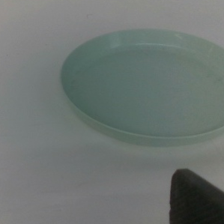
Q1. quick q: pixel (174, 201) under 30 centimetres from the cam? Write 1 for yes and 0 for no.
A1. 1

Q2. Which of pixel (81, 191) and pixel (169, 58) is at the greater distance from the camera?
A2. That would be pixel (169, 58).

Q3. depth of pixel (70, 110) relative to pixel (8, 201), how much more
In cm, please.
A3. Something like 8.4 centimetres.

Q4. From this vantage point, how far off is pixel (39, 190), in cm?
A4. Its depth is about 26.5 centimetres.

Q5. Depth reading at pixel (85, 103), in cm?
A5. 34.4 centimetres or so.

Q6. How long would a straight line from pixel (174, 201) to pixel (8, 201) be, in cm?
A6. 17.6 centimetres or so.

